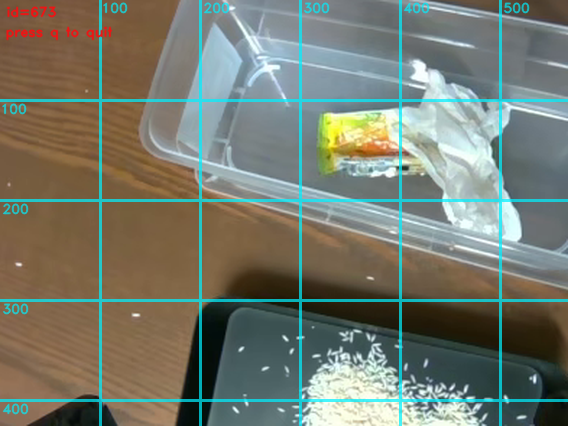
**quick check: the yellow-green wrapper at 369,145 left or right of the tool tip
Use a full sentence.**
To reach the yellow-green wrapper at 369,145, the hand has to go right.

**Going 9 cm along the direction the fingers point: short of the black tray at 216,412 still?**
yes

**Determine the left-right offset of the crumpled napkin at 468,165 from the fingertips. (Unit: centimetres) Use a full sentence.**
Centering the tool tip on the crumpled napkin at 468,165 calls for a sideways translation of 10.2 cm right.

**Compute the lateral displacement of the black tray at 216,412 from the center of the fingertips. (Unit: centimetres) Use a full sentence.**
Lining my fingers up with the black tray at 216,412 takes a sideways move of 8.5 cm left.

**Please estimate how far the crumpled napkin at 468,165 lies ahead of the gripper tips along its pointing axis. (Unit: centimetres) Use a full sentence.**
Only counting the approach direction, the crumpled napkin at 468,165 is forward of the fingertip plane by 24.3 cm.

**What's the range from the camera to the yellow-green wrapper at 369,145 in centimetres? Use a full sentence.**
Relative to the camera, the yellow-green wrapper at 369,145 sits at a depth of 35.4 cm.

